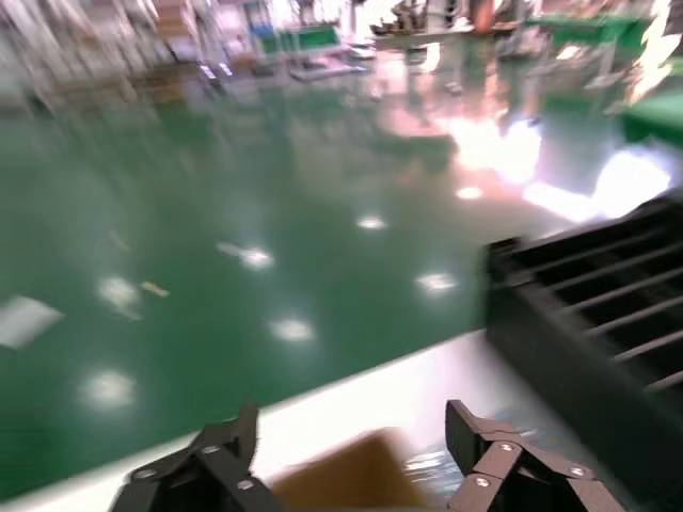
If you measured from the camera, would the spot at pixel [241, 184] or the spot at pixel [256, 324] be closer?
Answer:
The spot at pixel [256, 324]
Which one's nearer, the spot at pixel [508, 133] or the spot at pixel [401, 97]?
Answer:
The spot at pixel [508, 133]
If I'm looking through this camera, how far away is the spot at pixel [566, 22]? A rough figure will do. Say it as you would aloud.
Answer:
Four hundred eighty-eight centimetres
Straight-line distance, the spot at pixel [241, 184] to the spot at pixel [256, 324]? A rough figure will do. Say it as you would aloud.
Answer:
One hundred sixty-five centimetres
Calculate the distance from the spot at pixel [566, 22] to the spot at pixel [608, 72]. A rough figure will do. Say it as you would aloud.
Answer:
Seventy-seven centimetres
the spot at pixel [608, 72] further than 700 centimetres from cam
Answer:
No
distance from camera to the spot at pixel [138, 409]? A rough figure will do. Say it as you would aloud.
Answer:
One hundred fifty-nine centimetres
